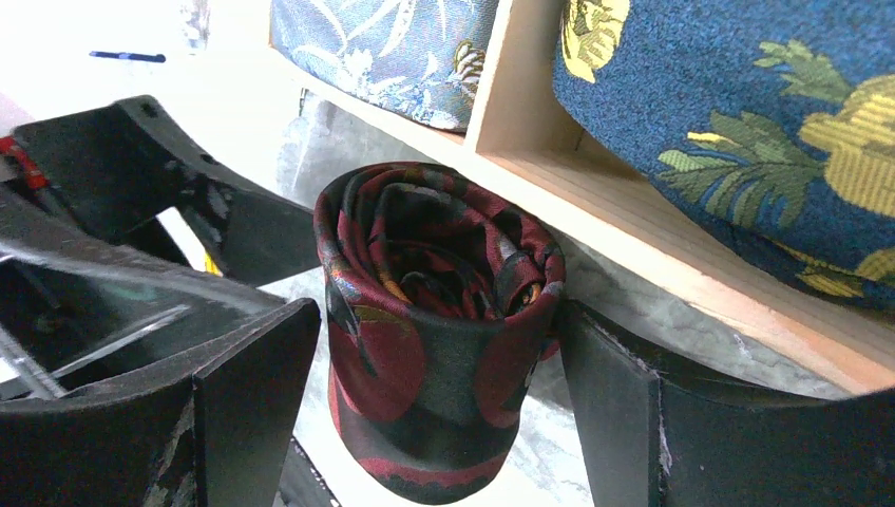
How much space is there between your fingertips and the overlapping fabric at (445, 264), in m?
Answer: 0.015
